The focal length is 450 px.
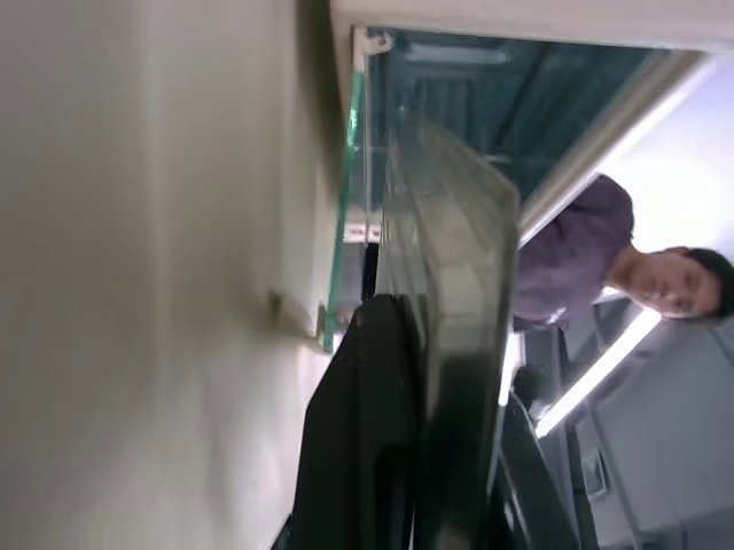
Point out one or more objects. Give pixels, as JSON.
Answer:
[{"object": "door", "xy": [344, 217]}]

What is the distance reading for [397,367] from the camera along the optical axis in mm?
68

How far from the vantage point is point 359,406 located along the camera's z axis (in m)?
0.063

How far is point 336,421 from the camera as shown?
0.063 meters
